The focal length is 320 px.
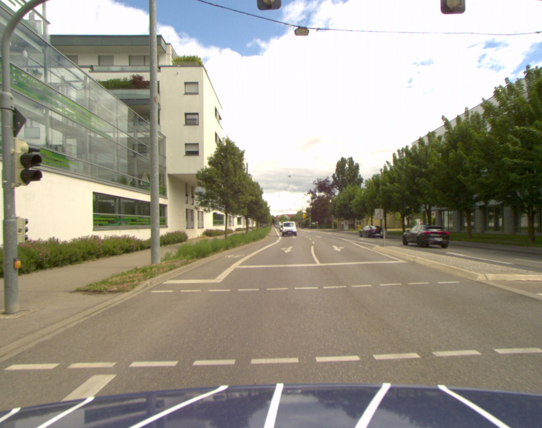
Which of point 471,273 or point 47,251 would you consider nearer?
point 471,273

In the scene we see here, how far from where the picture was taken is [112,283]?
9.62 metres

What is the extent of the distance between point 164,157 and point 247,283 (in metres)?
23.6

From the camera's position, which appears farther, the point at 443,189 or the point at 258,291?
the point at 443,189

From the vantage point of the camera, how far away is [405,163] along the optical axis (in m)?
44.1

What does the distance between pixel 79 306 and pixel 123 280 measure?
3025 millimetres

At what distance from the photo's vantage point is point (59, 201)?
14.8m

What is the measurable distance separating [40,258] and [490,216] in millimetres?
41885

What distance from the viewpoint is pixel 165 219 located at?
29.0 metres

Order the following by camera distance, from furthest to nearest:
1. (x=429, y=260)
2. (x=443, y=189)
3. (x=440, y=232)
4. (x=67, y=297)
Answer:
(x=443, y=189) → (x=440, y=232) → (x=429, y=260) → (x=67, y=297)

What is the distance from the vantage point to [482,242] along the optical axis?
78.9 ft

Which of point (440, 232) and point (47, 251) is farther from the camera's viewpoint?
point (440, 232)

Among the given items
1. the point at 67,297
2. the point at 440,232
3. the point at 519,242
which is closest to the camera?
the point at 67,297

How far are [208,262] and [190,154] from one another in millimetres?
22628

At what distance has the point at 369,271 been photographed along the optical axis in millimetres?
10255

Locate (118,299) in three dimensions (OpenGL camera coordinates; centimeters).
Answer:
(-352, -199, -735)

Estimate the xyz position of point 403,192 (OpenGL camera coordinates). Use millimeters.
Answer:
(16968, 2672, -39754)

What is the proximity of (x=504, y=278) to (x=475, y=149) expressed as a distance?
79.5ft

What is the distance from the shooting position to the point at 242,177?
22676 millimetres

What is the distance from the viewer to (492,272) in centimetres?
856

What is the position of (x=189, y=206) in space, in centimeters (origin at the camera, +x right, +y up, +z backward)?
(-925, 84, -3641)

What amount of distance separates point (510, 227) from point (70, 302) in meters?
38.7

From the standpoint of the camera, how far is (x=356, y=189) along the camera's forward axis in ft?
227
